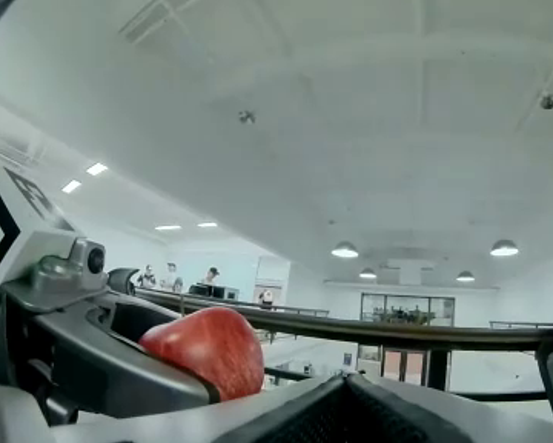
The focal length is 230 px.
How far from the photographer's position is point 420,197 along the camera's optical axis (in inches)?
143.90

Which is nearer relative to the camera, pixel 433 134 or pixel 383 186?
pixel 433 134

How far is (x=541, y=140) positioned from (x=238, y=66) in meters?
3.94

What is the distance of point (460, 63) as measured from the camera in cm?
169.7

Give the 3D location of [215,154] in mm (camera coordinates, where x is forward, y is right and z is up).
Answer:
(3695, -943, 1018)

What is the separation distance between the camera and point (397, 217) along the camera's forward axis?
4349 mm

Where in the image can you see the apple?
[209,351]

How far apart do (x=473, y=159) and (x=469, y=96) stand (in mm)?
1094

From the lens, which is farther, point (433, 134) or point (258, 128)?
point (258, 128)

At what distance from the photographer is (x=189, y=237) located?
7.12 metres

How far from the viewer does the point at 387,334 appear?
2.018 ft

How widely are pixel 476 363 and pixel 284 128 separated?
22.558ft

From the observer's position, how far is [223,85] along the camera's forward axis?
285.6 cm

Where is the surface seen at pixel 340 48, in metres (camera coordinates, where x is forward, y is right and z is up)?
(2.126, 0.533, 1.812)

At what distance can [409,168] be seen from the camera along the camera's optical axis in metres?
3.22

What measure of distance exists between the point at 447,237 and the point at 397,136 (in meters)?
3.15

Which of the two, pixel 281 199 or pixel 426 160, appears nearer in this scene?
pixel 426 160

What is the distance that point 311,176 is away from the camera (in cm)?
400.9
